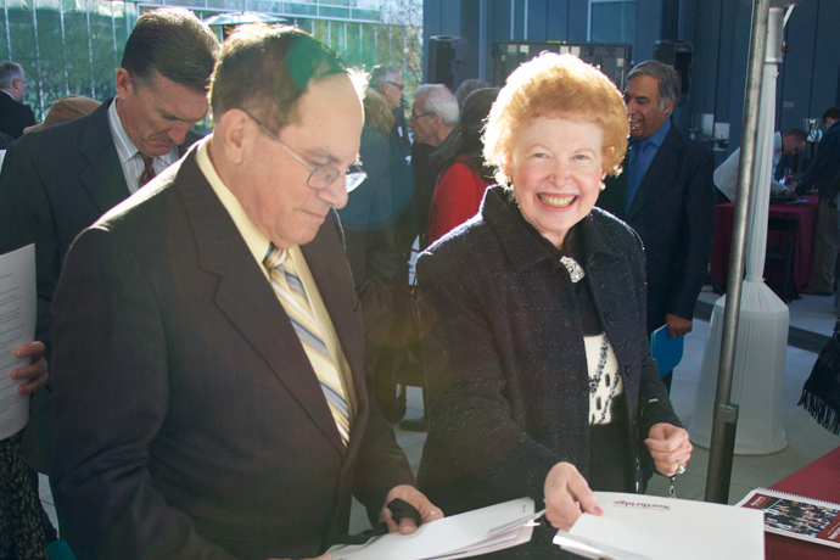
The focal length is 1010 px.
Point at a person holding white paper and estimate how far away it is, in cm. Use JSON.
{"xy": [546, 317], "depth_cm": 168.5}
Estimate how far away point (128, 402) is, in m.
1.29
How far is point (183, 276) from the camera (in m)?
1.34
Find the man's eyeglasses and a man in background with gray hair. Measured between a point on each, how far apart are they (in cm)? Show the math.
Man's eyeglasses: at (320, 171), depth ~ 138.6 cm
Man in background with gray hair: at (664, 197), depth ~ 297.6 cm
Offset in the image plane ~ 85.9 cm
Depth offset = 297.6 - 138.6 = 159.0 cm
Straight-line distance = sqrt(offset in the image plane**2 + depth offset**2) = sqrt(85.9**2 + 159.0**2) = 180.7 cm
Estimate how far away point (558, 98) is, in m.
1.65
